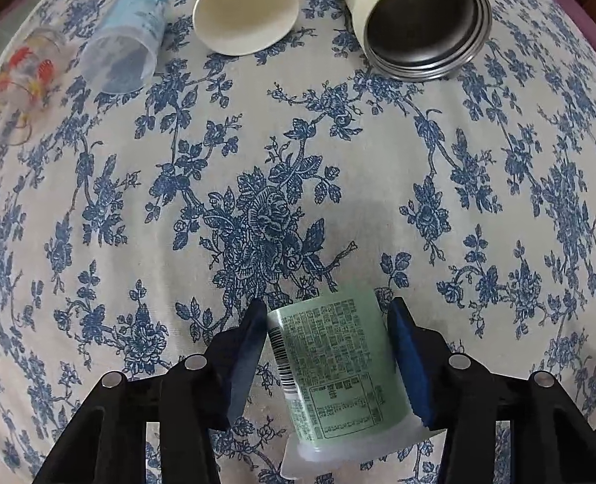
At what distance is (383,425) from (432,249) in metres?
0.100

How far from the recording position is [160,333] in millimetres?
141

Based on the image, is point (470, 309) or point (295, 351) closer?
point (295, 351)

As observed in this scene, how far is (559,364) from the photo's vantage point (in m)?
0.135

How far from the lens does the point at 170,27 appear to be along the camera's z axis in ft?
0.622

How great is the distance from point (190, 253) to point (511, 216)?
0.645 feet

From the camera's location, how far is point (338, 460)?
0.084m

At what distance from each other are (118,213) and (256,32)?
15.0 cm

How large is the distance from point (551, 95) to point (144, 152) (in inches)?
14.09

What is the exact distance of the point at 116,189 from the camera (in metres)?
0.156

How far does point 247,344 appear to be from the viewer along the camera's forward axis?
0.091 metres

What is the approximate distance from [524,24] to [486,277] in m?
0.348

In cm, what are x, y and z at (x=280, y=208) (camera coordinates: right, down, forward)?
(-0.9, -1.8, 15.6)

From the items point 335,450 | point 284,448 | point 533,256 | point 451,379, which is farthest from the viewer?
point 533,256

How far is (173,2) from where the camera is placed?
0.200m

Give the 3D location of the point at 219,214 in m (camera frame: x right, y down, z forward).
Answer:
(-0.042, -0.015, 0.155)

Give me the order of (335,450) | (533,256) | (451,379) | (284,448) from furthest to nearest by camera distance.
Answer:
(533,256), (284,448), (335,450), (451,379)

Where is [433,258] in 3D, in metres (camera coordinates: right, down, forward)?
(0.074, 0.009, 0.151)

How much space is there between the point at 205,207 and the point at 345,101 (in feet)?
0.353

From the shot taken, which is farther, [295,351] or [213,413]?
[295,351]

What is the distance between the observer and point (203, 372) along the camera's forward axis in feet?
0.241

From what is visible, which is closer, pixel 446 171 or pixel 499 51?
pixel 446 171

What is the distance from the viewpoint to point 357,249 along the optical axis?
15.2 centimetres
